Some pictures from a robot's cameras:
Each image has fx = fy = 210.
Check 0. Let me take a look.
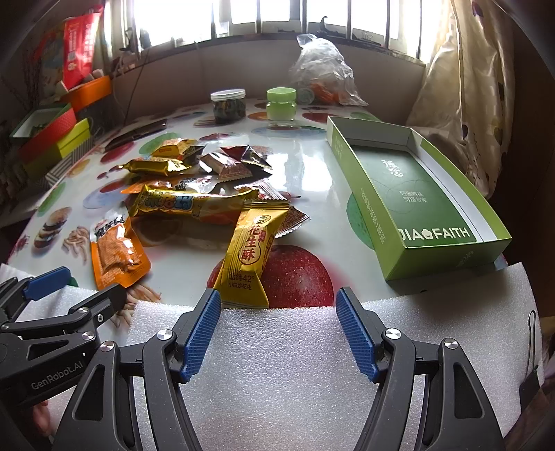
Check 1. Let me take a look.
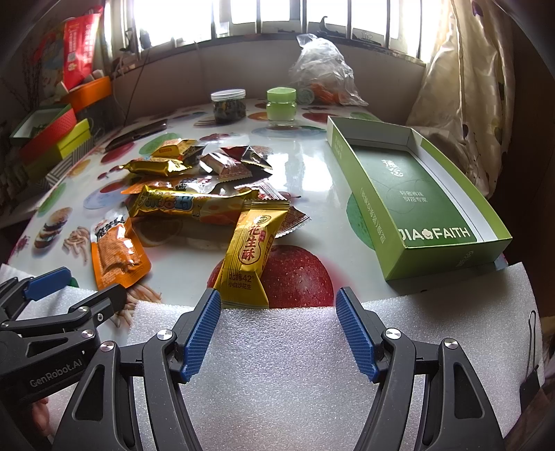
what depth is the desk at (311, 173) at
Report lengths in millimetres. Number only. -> 224
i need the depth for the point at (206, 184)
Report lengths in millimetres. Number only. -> 202
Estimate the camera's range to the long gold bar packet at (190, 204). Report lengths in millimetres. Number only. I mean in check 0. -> 161
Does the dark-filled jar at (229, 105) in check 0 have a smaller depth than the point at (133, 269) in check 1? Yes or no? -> no
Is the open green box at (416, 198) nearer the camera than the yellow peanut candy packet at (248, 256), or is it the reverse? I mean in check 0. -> yellow peanut candy packet
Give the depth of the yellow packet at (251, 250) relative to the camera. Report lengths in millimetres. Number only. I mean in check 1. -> 128
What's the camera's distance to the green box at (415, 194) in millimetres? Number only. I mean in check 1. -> 196
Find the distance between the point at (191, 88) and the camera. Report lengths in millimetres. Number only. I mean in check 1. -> 514
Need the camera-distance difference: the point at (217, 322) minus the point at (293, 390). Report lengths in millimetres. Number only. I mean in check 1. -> 27
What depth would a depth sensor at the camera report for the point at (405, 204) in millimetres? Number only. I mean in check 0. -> 185
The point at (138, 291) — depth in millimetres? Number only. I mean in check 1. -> 129
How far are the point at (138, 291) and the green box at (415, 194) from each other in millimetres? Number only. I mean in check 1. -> 276
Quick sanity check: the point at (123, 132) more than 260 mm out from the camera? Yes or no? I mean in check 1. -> yes
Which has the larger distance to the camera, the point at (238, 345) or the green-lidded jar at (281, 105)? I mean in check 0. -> green-lidded jar at (281, 105)
